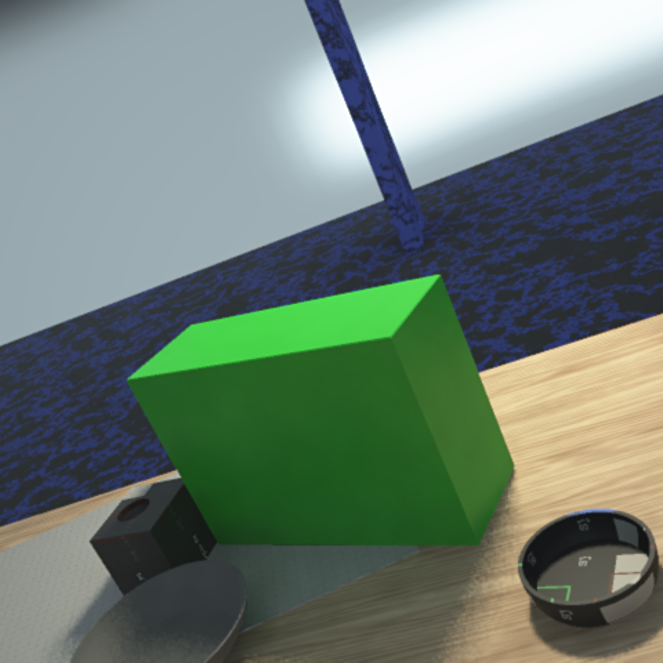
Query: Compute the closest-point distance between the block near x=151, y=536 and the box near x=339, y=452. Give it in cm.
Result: 0.5
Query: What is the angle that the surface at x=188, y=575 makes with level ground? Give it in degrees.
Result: 57
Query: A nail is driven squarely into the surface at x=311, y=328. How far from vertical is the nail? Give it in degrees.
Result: 0
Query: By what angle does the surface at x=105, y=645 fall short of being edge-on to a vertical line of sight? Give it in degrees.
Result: 41
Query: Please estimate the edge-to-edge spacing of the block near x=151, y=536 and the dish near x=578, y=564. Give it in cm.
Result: 27.1
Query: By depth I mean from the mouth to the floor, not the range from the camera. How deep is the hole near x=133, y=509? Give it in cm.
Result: 0.5
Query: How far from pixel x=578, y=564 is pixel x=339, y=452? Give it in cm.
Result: 16.6
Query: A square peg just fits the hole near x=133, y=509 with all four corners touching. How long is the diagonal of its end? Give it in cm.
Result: 2.7
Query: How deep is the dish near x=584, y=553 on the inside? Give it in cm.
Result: 1.8
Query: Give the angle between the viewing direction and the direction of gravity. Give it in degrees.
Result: 71
